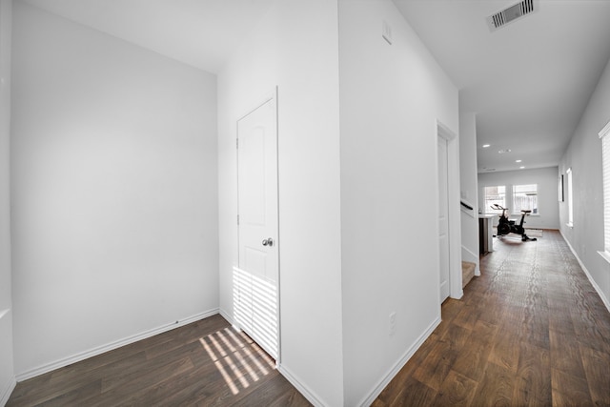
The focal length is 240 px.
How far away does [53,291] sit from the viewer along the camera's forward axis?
185 cm

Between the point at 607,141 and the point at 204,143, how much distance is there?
15.1 ft

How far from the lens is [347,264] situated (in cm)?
136

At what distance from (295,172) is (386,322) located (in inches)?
48.0

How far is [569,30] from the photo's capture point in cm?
211

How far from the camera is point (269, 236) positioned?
1950 millimetres

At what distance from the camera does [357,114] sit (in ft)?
4.73

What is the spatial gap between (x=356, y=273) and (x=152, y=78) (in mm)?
2621

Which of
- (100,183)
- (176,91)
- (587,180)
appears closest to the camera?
(100,183)

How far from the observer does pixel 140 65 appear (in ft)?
7.48

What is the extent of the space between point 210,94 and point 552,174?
1367 cm

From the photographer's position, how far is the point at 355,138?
142 centimetres

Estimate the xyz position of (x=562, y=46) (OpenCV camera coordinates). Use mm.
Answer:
(2522, -1539, 2324)

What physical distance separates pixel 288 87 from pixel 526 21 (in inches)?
83.6

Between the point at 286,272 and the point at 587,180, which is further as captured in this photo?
the point at 587,180

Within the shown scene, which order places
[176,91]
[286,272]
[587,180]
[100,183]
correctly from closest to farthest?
[286,272], [100,183], [176,91], [587,180]

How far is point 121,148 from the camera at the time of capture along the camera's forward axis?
7.07 feet

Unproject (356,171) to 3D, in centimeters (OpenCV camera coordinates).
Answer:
(31, -19, 143)

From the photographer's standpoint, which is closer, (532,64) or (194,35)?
(194,35)

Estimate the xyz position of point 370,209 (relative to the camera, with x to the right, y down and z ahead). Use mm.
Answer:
(421, 37, 1532)

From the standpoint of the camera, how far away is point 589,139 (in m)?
3.63

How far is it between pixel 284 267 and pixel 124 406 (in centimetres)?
131

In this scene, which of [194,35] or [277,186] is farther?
[194,35]
